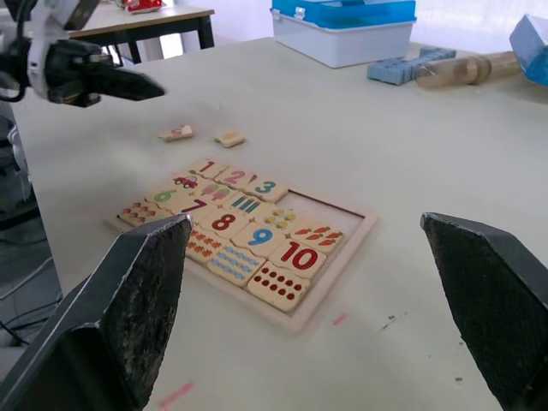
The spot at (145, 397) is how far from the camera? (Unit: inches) 3
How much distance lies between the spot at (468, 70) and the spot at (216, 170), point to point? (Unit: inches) 16
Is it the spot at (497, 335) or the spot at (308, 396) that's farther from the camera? spot at (308, 396)
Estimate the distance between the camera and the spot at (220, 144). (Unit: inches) 16
